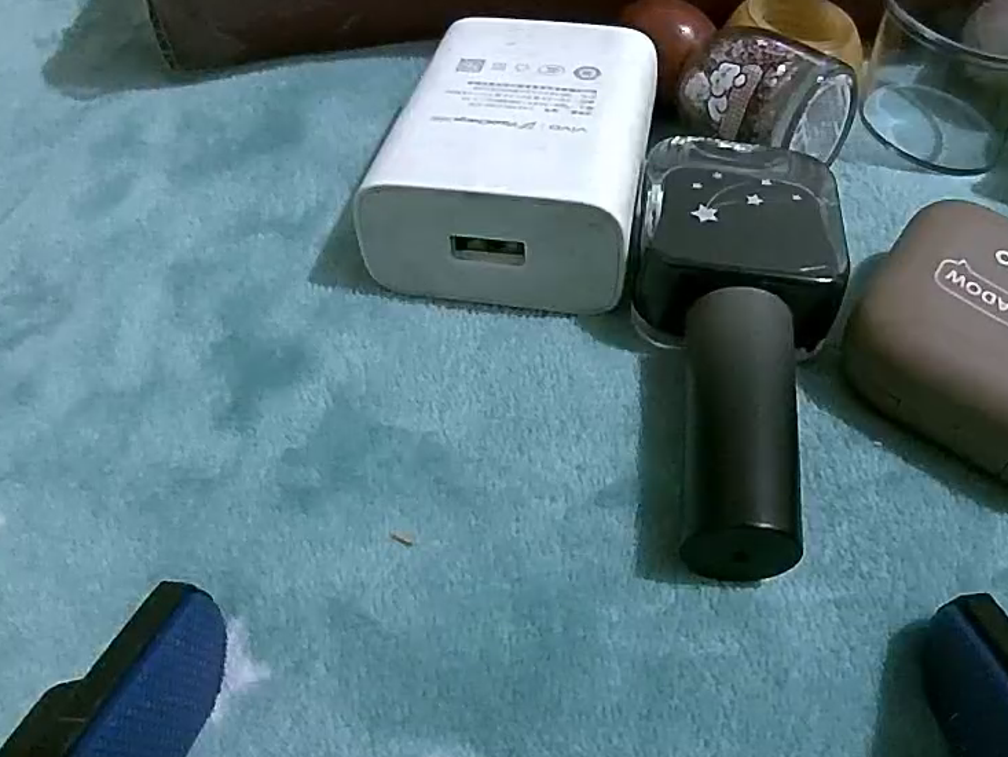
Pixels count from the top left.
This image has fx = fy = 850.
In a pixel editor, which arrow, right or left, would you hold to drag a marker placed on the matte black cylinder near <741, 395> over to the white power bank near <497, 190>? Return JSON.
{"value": "left"}
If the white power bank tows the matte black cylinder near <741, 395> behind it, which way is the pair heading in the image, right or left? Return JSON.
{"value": "left"}
